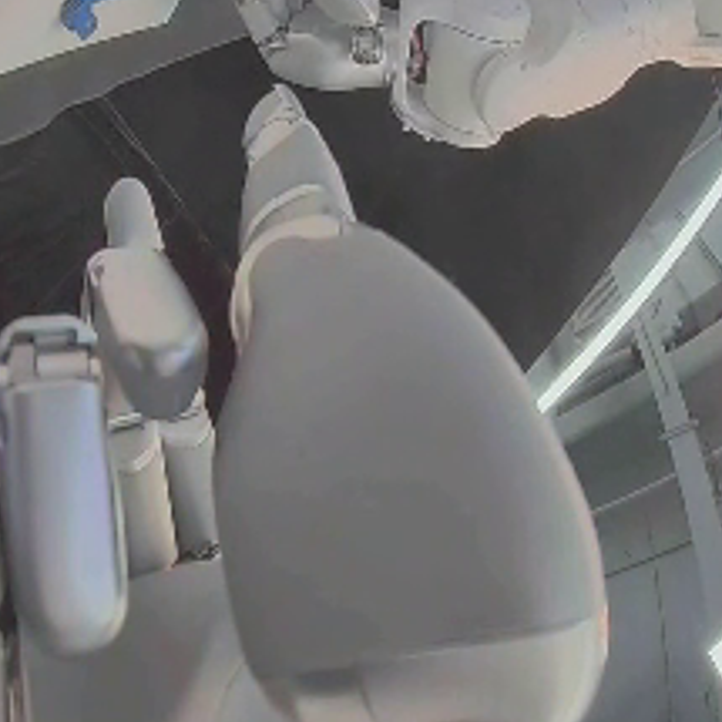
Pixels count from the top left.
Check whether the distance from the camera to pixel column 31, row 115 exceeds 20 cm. Yes.
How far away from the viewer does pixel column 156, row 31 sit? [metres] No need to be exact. Approx. 0.36 m.
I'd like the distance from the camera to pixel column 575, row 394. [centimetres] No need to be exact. Approx. 301 cm.
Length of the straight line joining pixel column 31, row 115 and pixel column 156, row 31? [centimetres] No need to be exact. Approx. 15 cm.
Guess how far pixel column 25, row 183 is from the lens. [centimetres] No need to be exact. Approx. 59 cm.
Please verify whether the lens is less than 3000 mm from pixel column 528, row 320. Yes.
